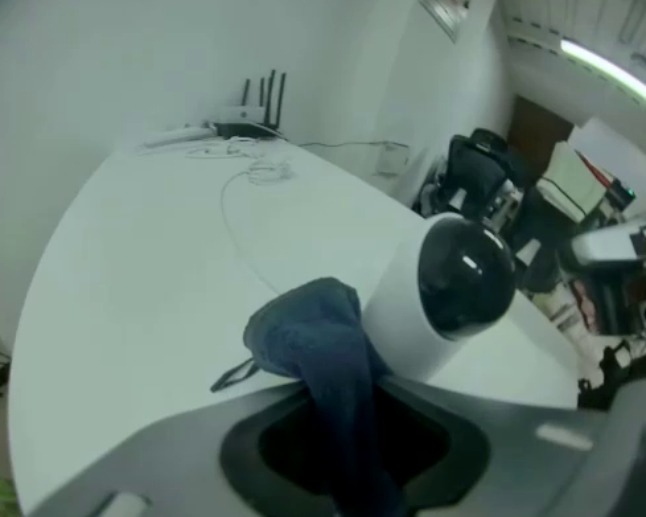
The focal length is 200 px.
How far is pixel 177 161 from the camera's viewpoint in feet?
1.298

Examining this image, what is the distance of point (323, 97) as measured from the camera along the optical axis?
0.819 metres

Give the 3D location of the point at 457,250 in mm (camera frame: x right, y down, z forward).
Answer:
(56, -4, 73)

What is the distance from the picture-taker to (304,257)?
0.211 meters

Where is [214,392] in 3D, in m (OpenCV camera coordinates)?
(-0.070, 0.082, 0.102)

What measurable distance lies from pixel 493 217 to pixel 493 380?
5.712 ft

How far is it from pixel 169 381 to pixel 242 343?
57 millimetres

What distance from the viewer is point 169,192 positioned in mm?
282

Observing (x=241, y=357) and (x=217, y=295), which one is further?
(x=217, y=295)

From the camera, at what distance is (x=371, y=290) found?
18.9cm

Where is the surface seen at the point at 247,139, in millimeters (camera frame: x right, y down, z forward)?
(-237, -373, 569)

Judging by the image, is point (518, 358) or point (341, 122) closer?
point (518, 358)

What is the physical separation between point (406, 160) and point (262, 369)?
1475 mm

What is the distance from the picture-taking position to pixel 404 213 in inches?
13.63

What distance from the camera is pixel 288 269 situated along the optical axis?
19.4 cm

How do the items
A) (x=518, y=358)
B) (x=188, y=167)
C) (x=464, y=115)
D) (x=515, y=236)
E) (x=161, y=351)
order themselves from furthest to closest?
(x=464, y=115) → (x=515, y=236) → (x=188, y=167) → (x=518, y=358) → (x=161, y=351)

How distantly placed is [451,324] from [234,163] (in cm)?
48.3

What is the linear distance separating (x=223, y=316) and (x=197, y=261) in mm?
75

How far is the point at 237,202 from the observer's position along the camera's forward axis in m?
0.278

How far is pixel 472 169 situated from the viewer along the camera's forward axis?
1.154 meters

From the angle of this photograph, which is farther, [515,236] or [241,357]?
[515,236]

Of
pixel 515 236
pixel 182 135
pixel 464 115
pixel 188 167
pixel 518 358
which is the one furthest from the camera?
pixel 464 115

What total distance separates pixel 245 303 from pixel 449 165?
167.7 cm
